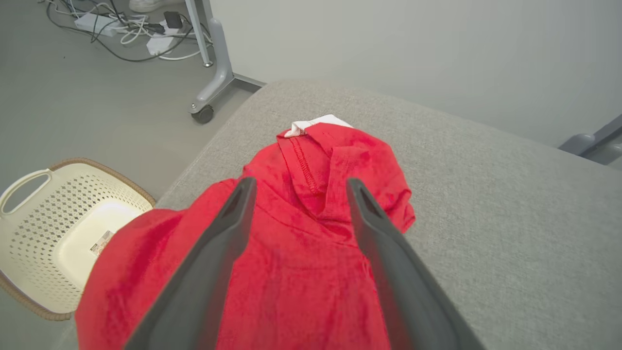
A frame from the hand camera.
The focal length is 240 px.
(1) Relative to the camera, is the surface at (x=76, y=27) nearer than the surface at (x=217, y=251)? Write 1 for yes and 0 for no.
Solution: 0
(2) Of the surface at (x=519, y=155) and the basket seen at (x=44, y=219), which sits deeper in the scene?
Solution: basket seen at (x=44, y=219)
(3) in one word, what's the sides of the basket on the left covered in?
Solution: holes
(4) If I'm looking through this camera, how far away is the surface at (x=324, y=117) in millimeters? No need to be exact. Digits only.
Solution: 272
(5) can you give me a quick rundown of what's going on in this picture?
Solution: a bright red piece of fabric with a bit of white at its far end is lying on a grey surface, with two dark blurry gripper fingers reaching over it. a cream basket sits off to the left on the floor. in the back there's a pale wall, a wheeled leg and a tangle of cables with power strips.
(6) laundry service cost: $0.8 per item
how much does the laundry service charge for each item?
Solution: it charges $0.8 per item.
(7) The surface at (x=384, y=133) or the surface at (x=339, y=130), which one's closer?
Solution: surface at (x=339, y=130)
